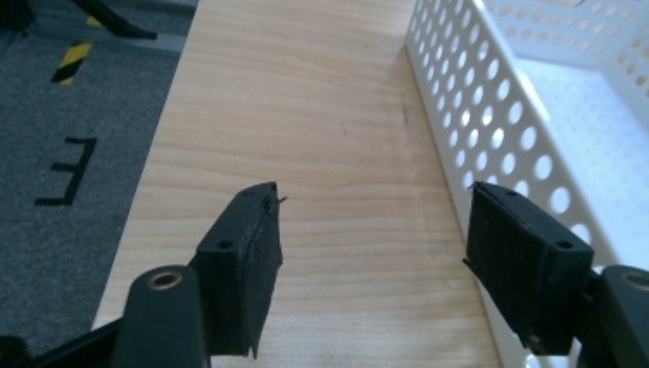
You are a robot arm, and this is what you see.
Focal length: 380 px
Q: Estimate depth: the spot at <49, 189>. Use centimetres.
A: about 77.1 cm
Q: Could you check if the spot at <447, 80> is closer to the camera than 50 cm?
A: yes
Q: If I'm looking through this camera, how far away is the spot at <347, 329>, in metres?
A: about 0.159 m
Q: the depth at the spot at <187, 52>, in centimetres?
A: about 25.1 cm
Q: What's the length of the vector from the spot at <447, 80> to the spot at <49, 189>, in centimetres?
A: about 83.9 cm
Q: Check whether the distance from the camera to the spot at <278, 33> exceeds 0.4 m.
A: no
